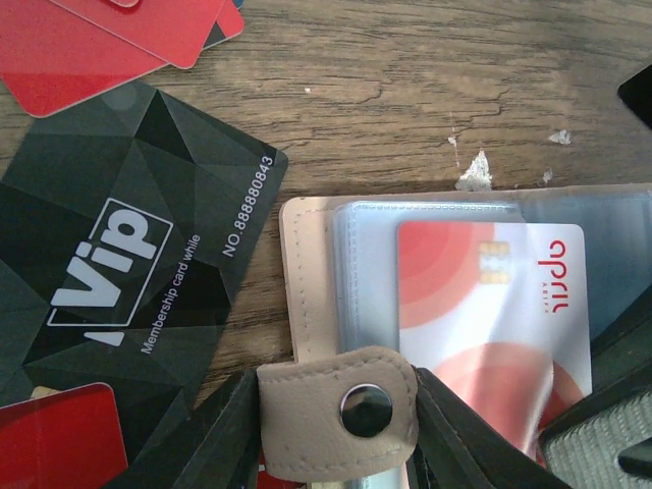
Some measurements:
If the black plastic VIP card near [122, 265] slid into the white-and-red plastic card near [490, 306], which way would the white-and-red plastic card near [490, 306] get knocked from the camera's view, left or right?
Right.

Could the gripper sweep through the whole right half of the photo and hit the white-and-red plastic card near [490, 306]?
Yes.

Suppose I mirror this picture across its vertical axis. Would the black plastic VIP card near [122, 265] then appear on the left or right?
Right.

